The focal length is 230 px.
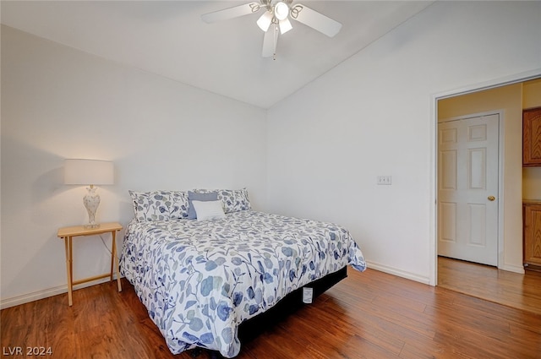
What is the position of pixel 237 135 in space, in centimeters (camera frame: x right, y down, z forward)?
(-56, -75, 392)

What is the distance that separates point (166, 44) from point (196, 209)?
73.1 inches

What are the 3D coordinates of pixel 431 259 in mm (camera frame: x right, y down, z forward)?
(1772, 884, 2516)

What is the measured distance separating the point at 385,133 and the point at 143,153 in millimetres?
3043

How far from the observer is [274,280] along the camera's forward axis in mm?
1558

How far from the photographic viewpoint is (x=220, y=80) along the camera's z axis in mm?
3270

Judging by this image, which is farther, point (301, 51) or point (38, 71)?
point (301, 51)

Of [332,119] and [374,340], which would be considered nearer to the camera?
[374,340]

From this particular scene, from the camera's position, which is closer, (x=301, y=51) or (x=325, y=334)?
(x=325, y=334)

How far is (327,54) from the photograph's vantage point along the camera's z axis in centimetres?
305

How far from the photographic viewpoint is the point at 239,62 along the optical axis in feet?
9.67

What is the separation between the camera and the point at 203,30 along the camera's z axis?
7.78 feet

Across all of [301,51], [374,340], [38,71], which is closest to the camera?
[374,340]

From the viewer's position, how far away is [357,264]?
2.30 meters

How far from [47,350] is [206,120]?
2881 mm

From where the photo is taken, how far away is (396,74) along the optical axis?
279 centimetres

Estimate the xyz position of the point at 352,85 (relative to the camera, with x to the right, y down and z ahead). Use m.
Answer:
(1.14, -1.30, 3.16)

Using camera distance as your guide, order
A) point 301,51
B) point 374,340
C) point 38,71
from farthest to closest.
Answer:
1. point 301,51
2. point 38,71
3. point 374,340

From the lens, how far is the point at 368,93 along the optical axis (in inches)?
119

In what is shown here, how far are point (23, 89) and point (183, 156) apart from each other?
64.1 inches

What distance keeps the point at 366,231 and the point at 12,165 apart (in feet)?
12.7

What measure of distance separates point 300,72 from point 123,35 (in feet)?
7.20

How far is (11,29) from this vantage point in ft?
6.82
